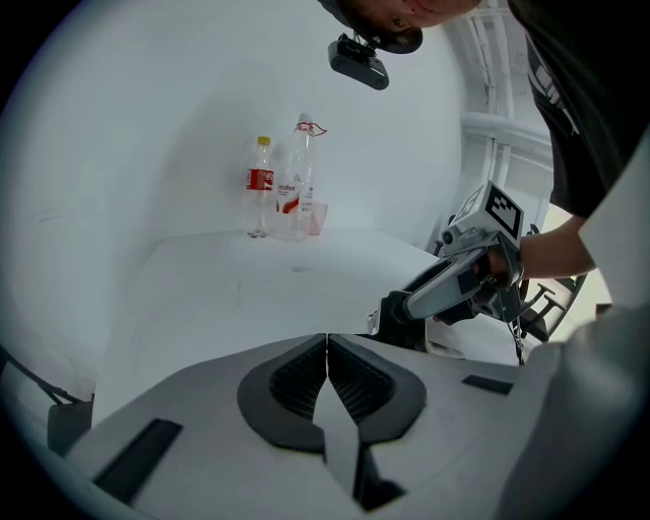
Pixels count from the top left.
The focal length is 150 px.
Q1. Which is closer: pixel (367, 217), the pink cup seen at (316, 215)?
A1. The pink cup seen at (316, 215)

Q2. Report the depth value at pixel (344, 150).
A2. ~43.3 centimeters

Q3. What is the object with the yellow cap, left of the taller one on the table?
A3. A clear plastic bottle

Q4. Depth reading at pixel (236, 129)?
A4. ~24.9 centimeters

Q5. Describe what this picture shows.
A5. A wide-angle view past a gripper's black fingers shows a white table with two clear plastic bottles against a white wall, while a person in dark clothes and a cap holds another gripper device on the right.

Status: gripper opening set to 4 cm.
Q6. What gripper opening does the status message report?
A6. The gripper opening is reported as 4 cm.

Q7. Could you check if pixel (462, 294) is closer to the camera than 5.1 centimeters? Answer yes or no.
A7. No

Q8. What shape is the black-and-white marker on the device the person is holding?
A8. The marker is square.

